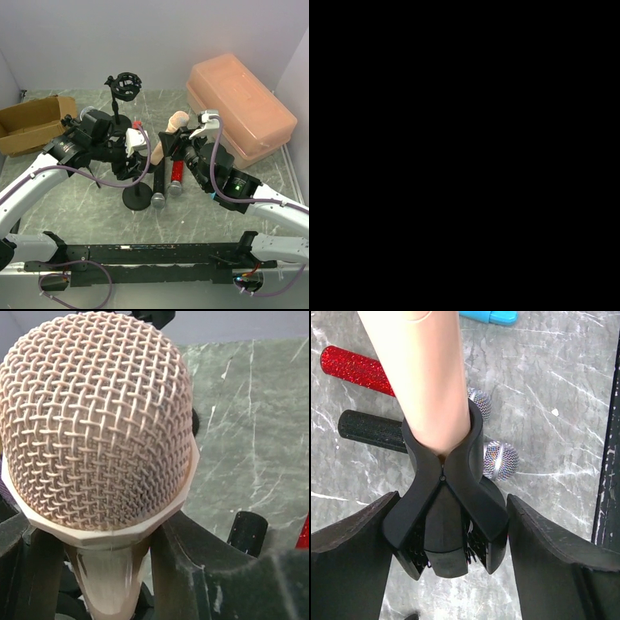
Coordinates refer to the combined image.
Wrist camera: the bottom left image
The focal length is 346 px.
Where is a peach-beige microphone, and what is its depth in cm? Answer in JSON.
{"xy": [96, 420], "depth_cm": 6.5}
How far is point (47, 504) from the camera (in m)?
0.077
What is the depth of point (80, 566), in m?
0.112
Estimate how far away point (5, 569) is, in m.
0.067
